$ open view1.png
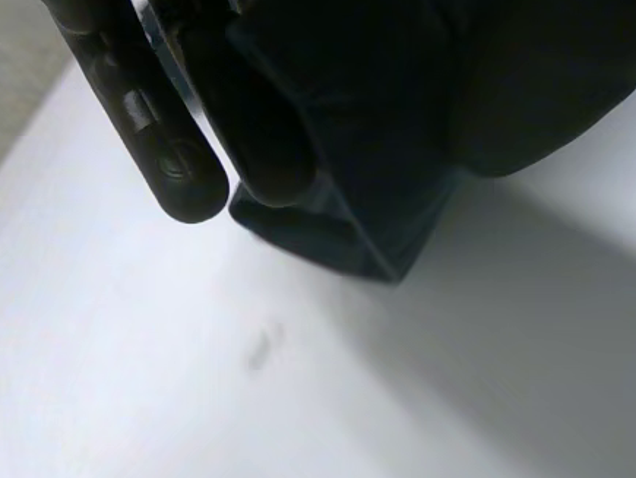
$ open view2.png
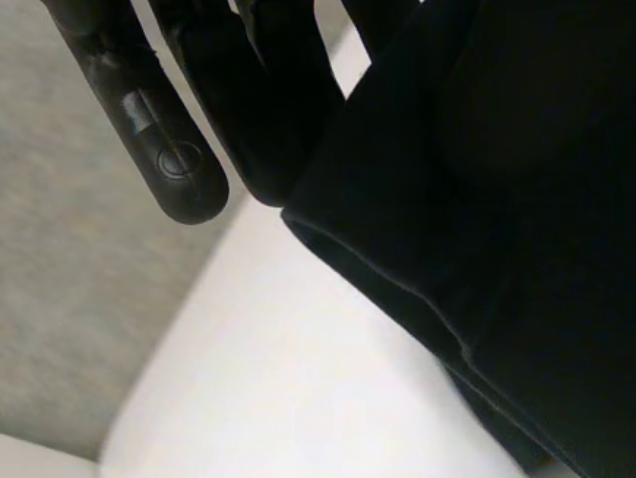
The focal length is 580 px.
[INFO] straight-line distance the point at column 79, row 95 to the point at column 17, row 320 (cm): 26.8
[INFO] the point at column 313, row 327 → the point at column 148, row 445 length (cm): 28.3
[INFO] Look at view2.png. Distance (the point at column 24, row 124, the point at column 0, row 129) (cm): 2.3
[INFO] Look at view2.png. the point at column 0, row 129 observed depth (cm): 62.5
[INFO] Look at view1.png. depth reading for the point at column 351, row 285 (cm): 25.6
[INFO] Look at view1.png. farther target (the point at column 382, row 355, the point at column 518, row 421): point at column 382, row 355
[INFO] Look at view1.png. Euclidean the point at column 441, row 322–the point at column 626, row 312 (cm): 6.6
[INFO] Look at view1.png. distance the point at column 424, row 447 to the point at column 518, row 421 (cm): 3.6
